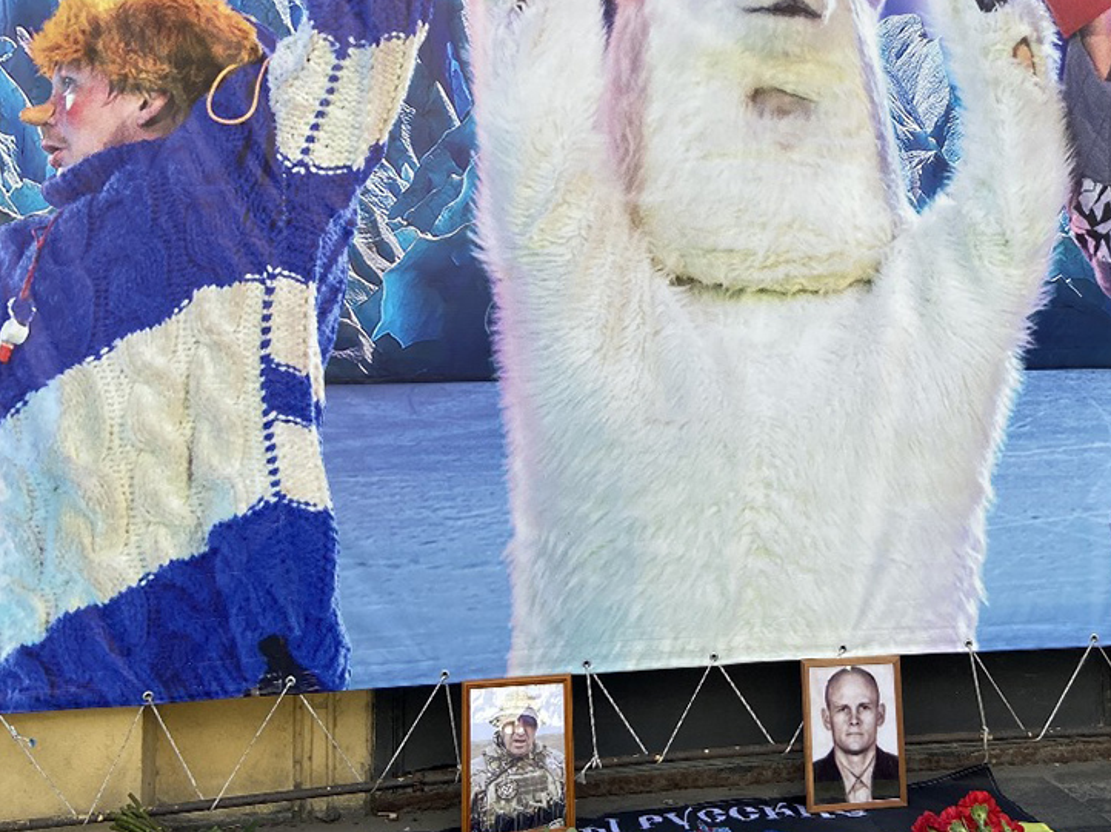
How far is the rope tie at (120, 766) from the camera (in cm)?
354.1
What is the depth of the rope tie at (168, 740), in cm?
363.8
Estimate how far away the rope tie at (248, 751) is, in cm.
369.1
